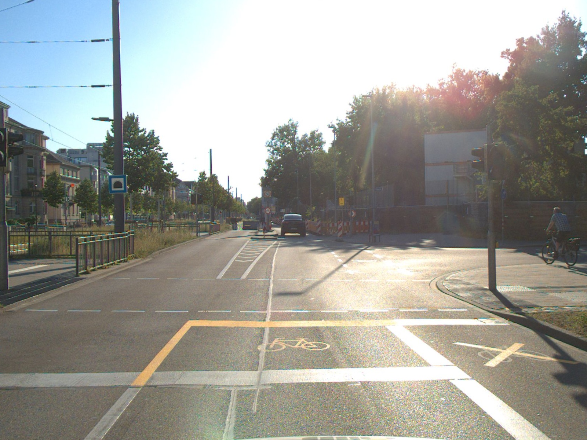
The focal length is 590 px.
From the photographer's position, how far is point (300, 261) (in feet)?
66.1

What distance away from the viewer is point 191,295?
12.0m

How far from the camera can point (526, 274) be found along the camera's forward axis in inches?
626

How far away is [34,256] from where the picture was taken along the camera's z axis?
2177 centimetres

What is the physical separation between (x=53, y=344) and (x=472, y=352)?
5.03 metres

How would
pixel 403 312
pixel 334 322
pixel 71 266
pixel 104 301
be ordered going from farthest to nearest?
pixel 71 266 → pixel 104 301 → pixel 403 312 → pixel 334 322

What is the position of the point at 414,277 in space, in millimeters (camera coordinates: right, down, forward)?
(3248, 1477, 15775)

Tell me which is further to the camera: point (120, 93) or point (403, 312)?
point (120, 93)

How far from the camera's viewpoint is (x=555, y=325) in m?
7.98

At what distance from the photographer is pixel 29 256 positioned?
21.8m

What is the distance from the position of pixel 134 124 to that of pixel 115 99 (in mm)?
9824

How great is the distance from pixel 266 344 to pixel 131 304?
415 cm

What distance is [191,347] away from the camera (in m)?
7.23

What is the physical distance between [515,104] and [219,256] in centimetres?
1953

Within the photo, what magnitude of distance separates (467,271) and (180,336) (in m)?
11.4

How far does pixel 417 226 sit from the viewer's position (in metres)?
48.0

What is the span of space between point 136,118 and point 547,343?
86.4 ft

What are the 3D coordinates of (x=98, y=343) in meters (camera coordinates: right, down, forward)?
(-2.43, 1.46, 7.52)

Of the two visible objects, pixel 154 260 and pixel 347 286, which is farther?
pixel 154 260

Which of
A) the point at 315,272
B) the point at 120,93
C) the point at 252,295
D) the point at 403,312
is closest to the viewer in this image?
the point at 403,312

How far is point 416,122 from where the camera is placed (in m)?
71.7

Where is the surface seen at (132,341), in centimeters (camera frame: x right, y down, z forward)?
(-203, 146, 757)

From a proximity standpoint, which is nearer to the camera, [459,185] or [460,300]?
[460,300]
